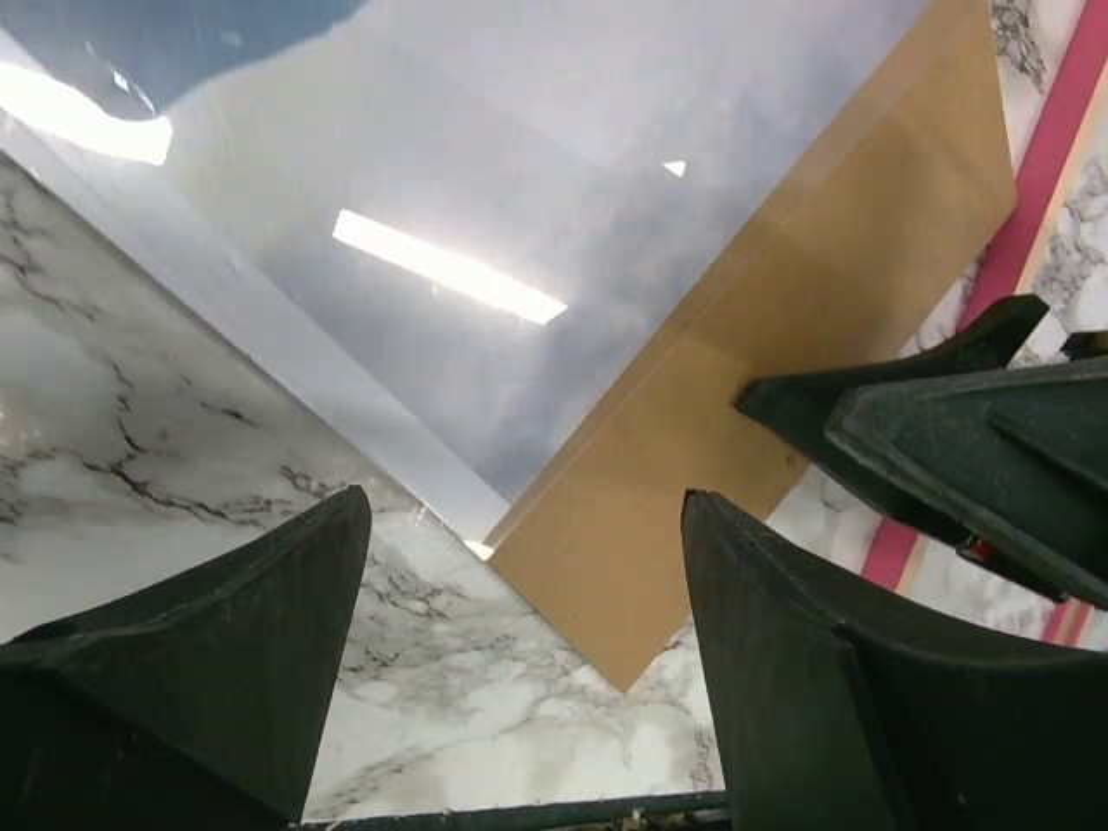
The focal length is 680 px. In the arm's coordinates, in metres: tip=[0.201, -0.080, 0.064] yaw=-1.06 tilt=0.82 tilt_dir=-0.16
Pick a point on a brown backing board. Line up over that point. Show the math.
Brown backing board: at (902, 191)
Going straight down, the gripper lands at: (438, 453)
Gap right in the picture ≈ 0.209 m
Gap up in the picture ≈ 0.077 m
Picture right, in the arm's axes = (cos(yaw), sin(yaw)) = (cos(-1.06), sin(-1.06)) = (0.489, -0.872)
Picture up, in the arm's axes = (-sin(yaw), cos(yaw)) = (0.872, 0.489)
Move = gap right · picture right + gap up · picture up = 0.209 · (0.489, -0.872) + 0.077 · (0.872, 0.489) = (0.169, -0.145) m
Target = tip + move = (0.201, -0.080) + (0.169, -0.145) = (0.370, -0.225) m
Distance to move = √(0.169² + (-0.145)²) = 0.223 m
Already lined up (within 0.02 m)? 0.223 ≥ 0.02, so no
